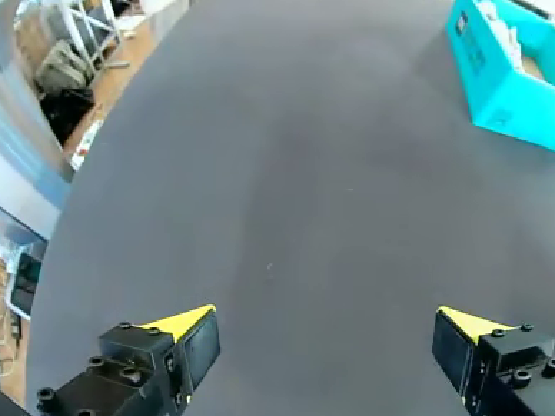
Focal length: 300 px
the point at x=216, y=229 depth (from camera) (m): 0.368
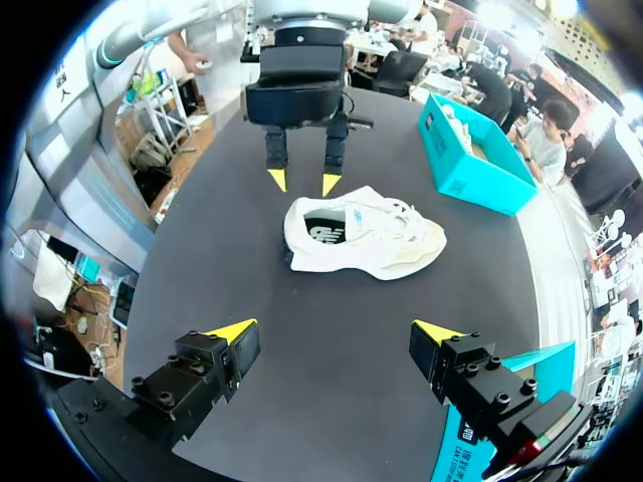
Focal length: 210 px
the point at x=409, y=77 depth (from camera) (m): 1.285
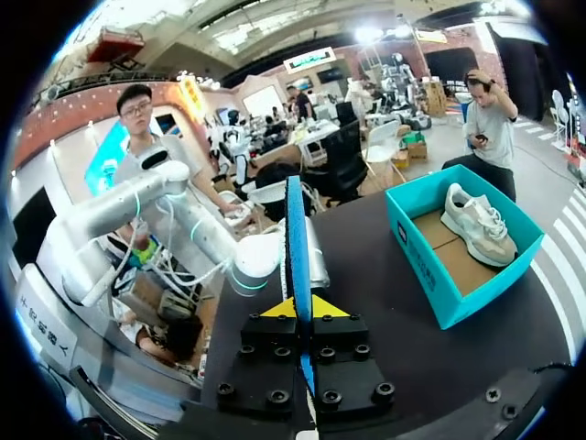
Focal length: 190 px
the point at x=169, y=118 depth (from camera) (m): 2.919
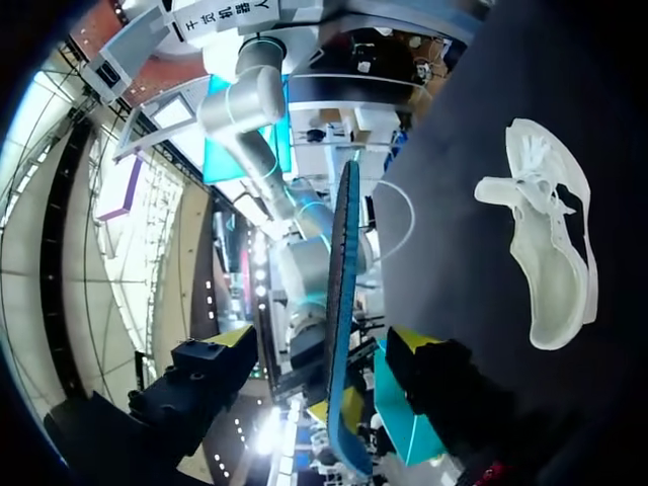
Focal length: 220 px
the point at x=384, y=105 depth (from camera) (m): 1.650
